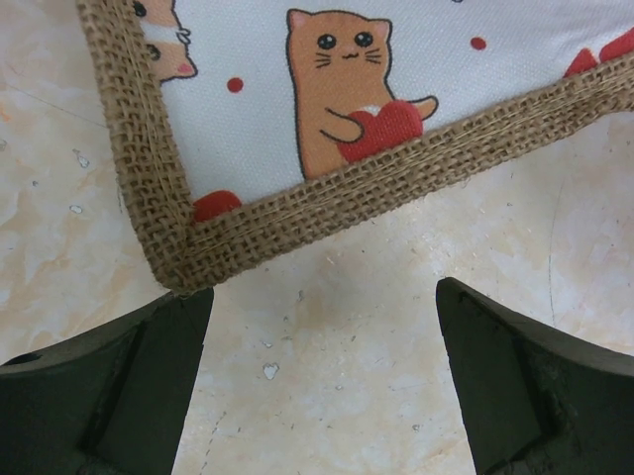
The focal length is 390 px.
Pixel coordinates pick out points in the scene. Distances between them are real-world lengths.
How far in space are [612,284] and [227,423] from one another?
0.240m

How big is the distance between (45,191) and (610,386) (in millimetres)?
229

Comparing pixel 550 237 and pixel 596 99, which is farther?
pixel 550 237

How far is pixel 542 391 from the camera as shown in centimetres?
7.7

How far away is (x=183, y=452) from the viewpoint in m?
0.203

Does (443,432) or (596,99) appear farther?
(443,432)

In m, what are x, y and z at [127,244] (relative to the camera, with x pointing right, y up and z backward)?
(-0.099, -0.003, -0.196)

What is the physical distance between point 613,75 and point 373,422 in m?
0.194

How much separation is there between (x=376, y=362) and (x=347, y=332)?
0.024 meters

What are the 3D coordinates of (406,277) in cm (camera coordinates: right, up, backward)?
(4.7, -2.2, -21.6)

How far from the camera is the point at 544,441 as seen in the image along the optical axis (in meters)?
0.076

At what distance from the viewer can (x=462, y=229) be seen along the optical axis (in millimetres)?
219

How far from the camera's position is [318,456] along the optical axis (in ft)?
0.698

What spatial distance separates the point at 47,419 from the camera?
0.063 meters

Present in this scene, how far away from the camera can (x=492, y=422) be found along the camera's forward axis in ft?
0.327

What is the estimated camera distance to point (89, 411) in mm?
74

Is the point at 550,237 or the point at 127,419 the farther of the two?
the point at 550,237

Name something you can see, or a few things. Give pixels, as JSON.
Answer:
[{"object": "canvas bag", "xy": [327, 99]}]
